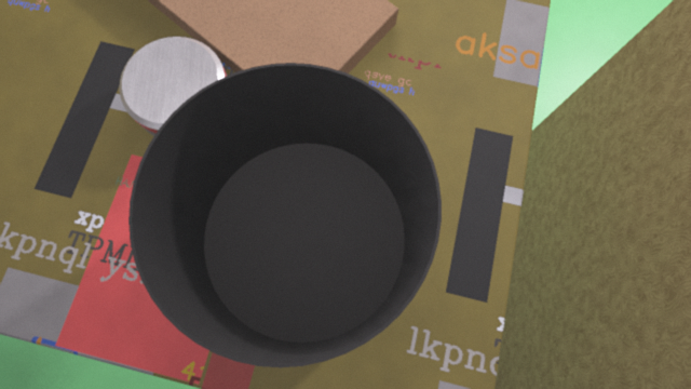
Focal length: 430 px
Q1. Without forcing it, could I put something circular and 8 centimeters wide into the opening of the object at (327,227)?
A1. yes

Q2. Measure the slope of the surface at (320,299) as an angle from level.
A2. 0 deg

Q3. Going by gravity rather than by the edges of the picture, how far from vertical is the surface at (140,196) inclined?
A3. 0 deg

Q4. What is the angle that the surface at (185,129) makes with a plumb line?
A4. 0 deg

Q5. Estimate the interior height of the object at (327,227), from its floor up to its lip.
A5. 12 centimeters

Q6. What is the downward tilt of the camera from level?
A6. 75 deg

